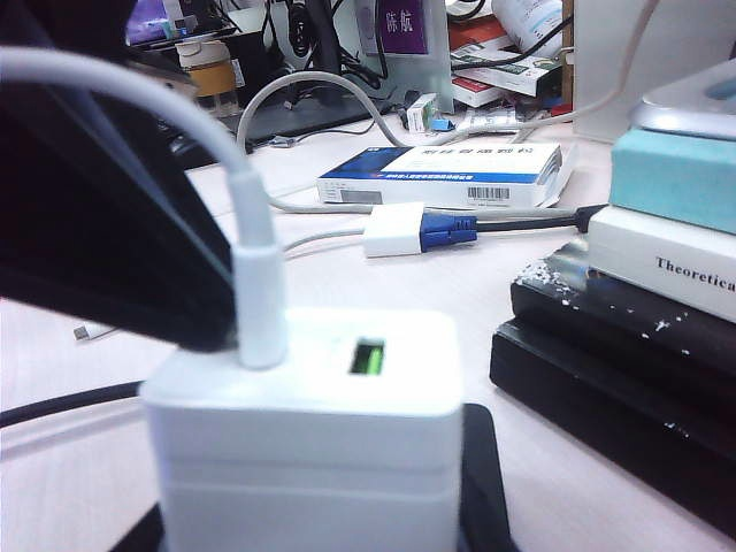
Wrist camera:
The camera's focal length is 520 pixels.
true length of the blue connector at (446,230): 3.7 cm
the blue connector at (446,230) depth value: 34.9 cm
the white charger at (308,420)-the blue-white box at (443,175) closer to camera: the white charger
